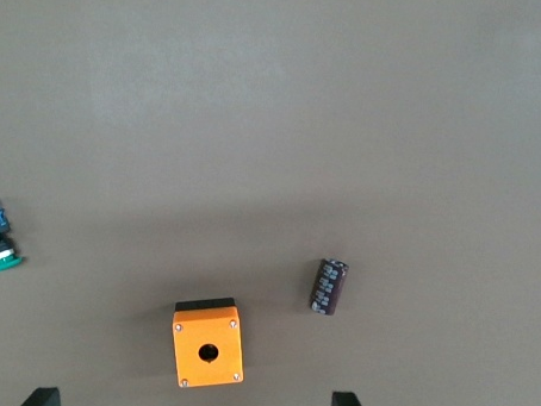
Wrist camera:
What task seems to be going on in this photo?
Picking up or sorting electrical parts
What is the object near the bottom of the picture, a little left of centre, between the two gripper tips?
An orange box with a round hole
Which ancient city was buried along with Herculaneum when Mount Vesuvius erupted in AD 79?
Pompeii was buried by the eruption.
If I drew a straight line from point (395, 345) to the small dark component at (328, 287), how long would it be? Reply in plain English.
The actual distance between point (395, 345) and the small dark component at (328, 287) is close to 136mm.
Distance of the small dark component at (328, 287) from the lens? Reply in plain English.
The small dark component at (328, 287) sits 538mm from the camera.
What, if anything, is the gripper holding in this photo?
The gripper isn't holding anything.
